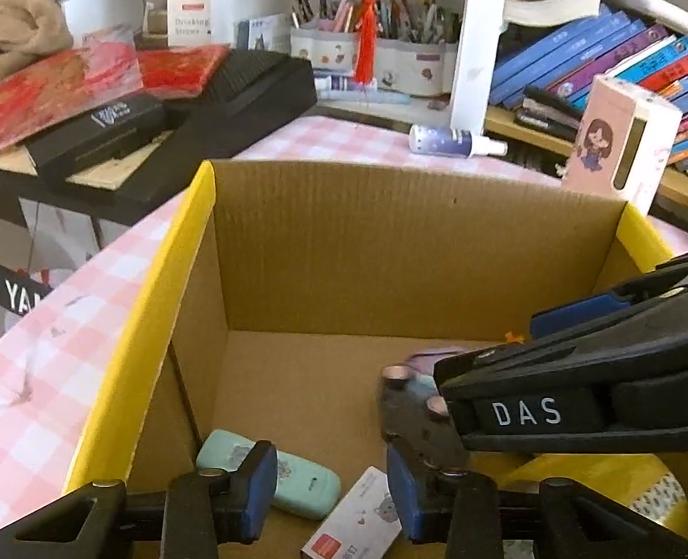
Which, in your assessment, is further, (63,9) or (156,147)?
(63,9)

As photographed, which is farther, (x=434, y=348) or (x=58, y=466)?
(x=434, y=348)

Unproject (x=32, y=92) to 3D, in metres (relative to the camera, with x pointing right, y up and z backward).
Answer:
(-0.473, 0.305, -0.586)

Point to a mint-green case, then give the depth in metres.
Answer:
[297,479], 0.198 metres

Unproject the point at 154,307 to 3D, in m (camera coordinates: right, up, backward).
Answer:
(-0.063, -0.008, -0.150)

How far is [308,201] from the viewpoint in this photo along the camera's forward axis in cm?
24.1

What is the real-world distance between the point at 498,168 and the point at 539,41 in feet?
0.668

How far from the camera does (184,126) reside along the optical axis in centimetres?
49.2

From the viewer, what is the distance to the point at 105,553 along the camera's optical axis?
6.3cm

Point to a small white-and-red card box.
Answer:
[352,524]

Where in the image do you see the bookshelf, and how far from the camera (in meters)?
(652,58), 0.468 meters

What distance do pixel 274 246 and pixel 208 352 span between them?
0.067 meters

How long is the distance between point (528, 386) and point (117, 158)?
0.487m

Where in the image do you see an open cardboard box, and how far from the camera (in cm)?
(394, 253), 26.1 cm

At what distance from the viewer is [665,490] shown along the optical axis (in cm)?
13.2

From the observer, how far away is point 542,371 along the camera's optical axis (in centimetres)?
10.4

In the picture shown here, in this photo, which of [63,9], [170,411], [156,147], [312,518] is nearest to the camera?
[170,411]

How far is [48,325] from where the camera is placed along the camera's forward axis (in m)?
0.289

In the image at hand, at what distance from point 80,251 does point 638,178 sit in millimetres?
1221

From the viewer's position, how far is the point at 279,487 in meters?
0.195

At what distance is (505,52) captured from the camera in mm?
565
